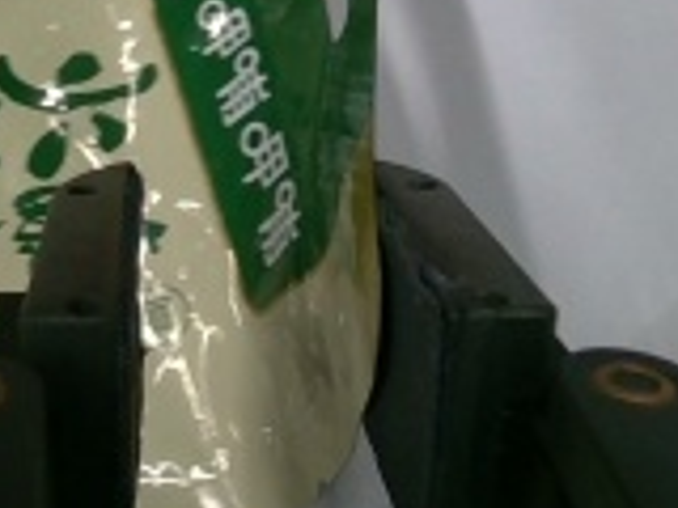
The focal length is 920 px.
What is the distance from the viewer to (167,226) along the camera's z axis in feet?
0.481

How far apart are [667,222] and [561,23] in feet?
0.112

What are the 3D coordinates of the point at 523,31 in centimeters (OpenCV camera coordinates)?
(2.8, -3.5, 15.0)

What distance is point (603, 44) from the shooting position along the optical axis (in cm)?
14.9

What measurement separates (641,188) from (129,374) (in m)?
0.091

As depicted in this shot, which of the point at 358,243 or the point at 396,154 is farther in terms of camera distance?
the point at 396,154

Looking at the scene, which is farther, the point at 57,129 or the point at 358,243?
the point at 57,129

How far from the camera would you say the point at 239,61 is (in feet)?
0.476

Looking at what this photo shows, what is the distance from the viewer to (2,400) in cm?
6.6

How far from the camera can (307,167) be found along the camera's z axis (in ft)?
0.413

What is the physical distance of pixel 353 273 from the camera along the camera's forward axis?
0.098m

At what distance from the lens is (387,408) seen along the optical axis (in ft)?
0.299

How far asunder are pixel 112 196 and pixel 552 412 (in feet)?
0.155

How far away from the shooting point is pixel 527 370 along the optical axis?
0.255ft

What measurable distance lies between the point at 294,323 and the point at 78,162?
0.170 feet

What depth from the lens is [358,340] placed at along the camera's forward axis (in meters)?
0.097

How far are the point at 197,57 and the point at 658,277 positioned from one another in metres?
0.076

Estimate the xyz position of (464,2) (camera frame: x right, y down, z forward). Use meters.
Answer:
(0.020, -0.041, 0.151)

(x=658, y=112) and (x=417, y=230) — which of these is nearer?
(x=417, y=230)

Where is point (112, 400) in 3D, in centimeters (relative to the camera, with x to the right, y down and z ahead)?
(-1.8, 1.2, 7.4)
